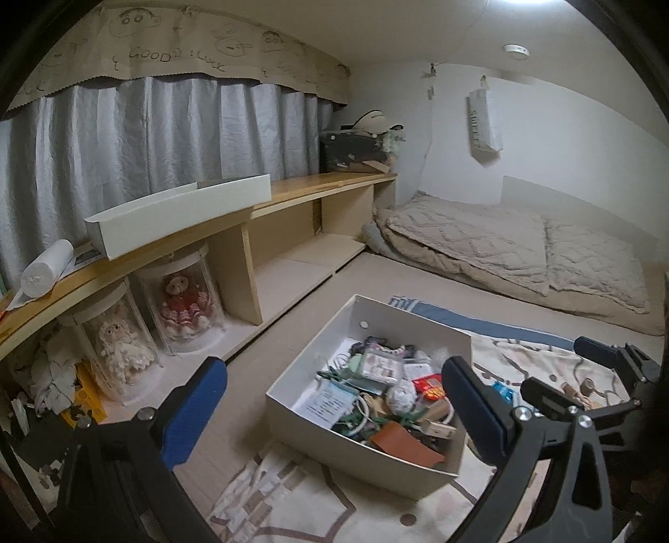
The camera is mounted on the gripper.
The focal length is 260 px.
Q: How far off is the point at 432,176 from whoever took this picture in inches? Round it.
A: roughly 45 in
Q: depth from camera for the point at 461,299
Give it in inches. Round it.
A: roughly 30 in
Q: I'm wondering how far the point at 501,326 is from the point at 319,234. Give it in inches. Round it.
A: roughly 34 in
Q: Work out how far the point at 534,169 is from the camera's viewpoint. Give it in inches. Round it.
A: roughly 33 in
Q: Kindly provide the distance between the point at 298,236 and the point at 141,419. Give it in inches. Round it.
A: roughly 41 in
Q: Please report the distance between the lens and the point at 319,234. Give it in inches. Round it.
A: roughly 47 in
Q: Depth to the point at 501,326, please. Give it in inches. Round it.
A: roughly 25 in
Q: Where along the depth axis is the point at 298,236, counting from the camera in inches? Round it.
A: roughly 42 in
